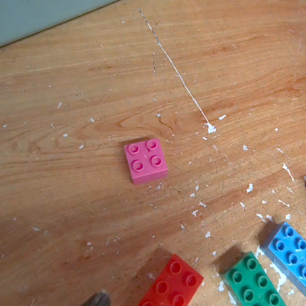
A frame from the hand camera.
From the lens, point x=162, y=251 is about two hundred fourteen millimetres away.
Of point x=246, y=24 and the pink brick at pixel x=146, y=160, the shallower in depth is the pink brick at pixel x=146, y=160.
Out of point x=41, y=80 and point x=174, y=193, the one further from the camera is point x=41, y=80.
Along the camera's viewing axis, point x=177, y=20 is three hundred twenty-eight millimetres out.
